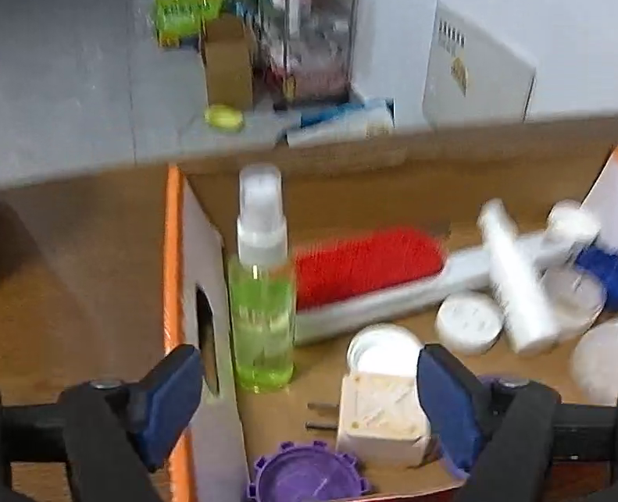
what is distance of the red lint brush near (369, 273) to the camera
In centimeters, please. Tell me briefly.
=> Estimated at 34.2 cm.
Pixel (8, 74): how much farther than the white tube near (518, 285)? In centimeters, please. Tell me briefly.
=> It's 198.6 cm farther away.
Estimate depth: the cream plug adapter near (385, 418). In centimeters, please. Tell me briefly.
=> Maybe 26.4 cm.
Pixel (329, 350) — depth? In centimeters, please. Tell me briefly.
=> Approximately 33.2 cm.
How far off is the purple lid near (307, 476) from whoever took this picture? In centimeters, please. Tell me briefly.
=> It's 24.5 cm away.
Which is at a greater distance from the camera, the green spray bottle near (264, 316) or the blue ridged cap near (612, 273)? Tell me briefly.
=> It's the blue ridged cap.
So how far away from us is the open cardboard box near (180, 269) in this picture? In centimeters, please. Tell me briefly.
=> 28.4 cm, roughly.
